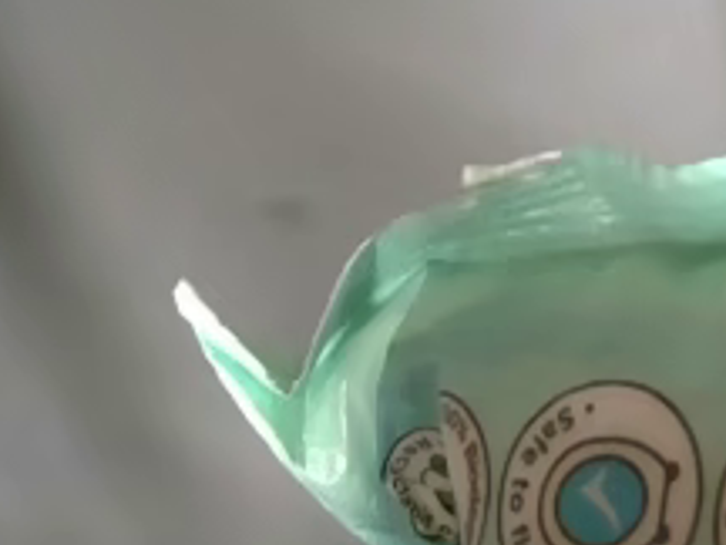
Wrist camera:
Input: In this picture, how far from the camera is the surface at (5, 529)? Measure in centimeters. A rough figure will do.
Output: 25 centimeters
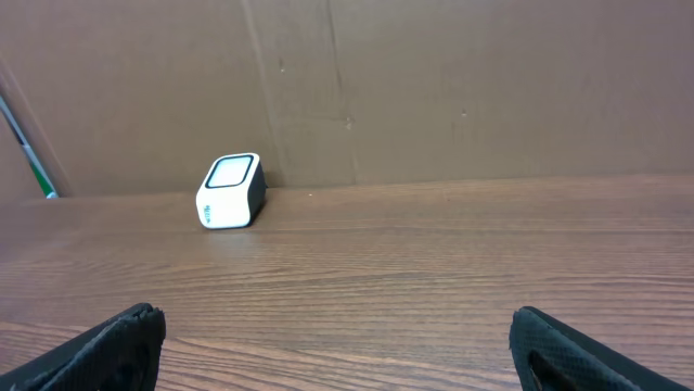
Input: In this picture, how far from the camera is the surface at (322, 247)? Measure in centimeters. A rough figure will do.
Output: 49 centimeters
